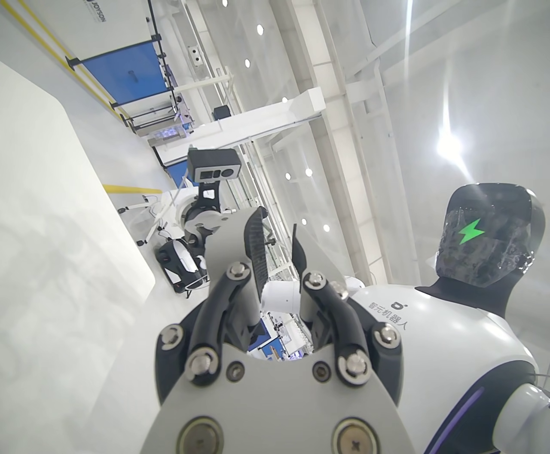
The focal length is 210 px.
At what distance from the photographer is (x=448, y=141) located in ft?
10.960

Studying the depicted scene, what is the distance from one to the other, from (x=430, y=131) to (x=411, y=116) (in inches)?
21.68

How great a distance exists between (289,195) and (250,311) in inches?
272.05

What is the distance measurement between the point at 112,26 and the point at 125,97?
1393 millimetres

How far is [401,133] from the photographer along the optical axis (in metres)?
4.303

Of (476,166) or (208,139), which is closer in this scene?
(476,166)

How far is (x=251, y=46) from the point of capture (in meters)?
5.449

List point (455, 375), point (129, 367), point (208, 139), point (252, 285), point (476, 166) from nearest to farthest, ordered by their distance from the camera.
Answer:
1. point (252, 285)
2. point (455, 375)
3. point (129, 367)
4. point (476, 166)
5. point (208, 139)

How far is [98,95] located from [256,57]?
4.405 metres

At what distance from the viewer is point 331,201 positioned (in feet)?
18.494

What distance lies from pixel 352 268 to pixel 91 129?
249.56 inches

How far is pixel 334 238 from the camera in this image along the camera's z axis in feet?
20.090

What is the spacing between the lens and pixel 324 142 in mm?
5267

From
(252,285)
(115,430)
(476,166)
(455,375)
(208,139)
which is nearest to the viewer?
(252,285)

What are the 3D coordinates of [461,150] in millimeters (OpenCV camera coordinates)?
(3025, -1275, 3239)

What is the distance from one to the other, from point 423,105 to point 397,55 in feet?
3.587

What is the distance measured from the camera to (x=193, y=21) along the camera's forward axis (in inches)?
203.65

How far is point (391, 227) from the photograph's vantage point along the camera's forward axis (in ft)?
18.848

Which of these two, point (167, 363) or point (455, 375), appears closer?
point (167, 363)

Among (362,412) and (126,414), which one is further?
(126,414)

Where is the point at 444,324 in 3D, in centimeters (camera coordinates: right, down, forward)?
(23.9, 14.0, 28.3)

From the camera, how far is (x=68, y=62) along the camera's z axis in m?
2.135

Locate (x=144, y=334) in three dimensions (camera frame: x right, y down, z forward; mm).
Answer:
(-1104, 878, 1621)
